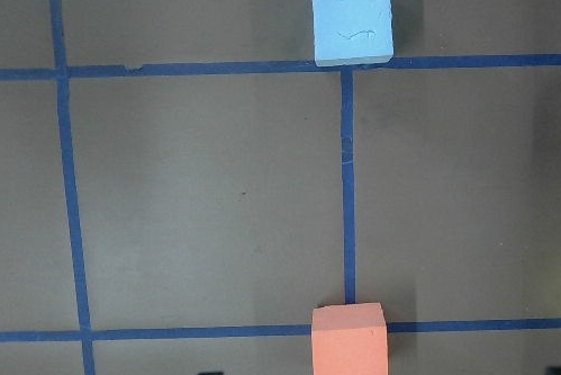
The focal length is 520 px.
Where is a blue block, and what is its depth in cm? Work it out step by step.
Pixel: (352, 3)
Opposite edges: (314, 21), (390, 16)
Size in pixels = √((390 - 314)² + (21 - 16)²) = 76 px
Physical size ≈ 5.6 cm
Distance from the camera = focal length · physical size / size in pixels = 520 · 5.6 / 76 = 38.3 cm
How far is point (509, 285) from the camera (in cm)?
47.7
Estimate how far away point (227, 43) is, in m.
0.44
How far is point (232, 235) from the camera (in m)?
0.47
